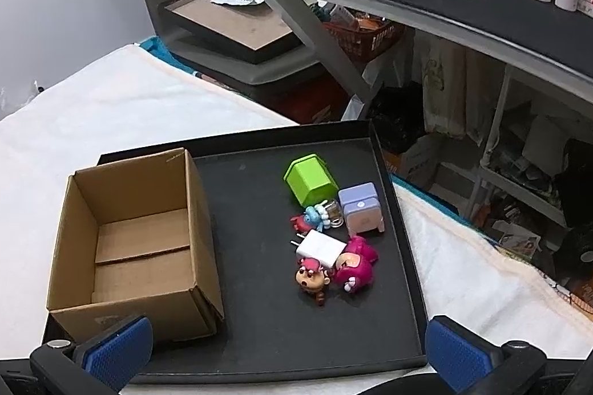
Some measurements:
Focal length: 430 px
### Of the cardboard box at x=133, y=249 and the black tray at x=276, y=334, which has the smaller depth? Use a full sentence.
In the depth comparison of the cardboard box at x=133, y=249 and the black tray at x=276, y=334, the closer one is the black tray.

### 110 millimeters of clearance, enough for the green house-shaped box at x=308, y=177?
yes

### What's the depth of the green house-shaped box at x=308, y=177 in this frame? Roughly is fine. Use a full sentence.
Relative to the camera, the green house-shaped box at x=308, y=177 sits at a depth of 488 millimeters.

